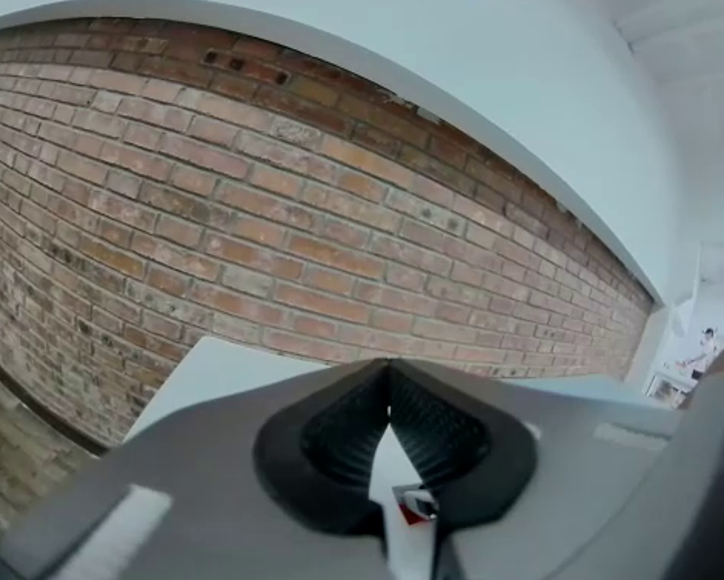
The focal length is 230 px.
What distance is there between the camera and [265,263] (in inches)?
18.95

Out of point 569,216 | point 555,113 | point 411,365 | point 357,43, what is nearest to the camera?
point 411,365

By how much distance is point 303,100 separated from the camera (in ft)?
1.283

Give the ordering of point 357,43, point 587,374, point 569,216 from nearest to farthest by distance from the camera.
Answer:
point 357,43 < point 569,216 < point 587,374

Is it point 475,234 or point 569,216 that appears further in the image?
point 569,216

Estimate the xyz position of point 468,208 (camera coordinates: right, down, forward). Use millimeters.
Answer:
(276, -209, 537)

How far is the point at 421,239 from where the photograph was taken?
53.5 centimetres

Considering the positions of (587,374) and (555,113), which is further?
(587,374)

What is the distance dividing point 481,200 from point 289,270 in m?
0.519

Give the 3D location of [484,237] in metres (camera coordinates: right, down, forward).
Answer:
(0.340, -0.138, 0.572)

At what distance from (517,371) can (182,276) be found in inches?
42.59

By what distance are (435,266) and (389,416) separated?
1.632 ft

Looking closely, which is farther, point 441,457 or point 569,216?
point 569,216

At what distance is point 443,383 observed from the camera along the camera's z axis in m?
0.081

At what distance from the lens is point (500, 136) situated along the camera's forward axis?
15.05 inches

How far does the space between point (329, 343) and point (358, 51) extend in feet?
2.037

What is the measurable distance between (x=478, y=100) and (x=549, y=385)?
1.067m

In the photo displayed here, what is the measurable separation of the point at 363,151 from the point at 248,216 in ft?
0.931

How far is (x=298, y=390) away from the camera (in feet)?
0.271

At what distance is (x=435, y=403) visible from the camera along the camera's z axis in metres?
0.078

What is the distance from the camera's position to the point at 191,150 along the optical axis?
0.379m

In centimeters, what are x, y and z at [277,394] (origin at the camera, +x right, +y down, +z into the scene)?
(-2.9, 3.7, 7.8)

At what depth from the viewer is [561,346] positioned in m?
0.814
